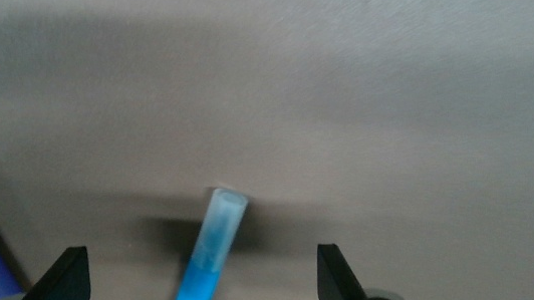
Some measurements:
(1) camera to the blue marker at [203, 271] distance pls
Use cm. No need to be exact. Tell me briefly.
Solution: Estimated at 17 cm.
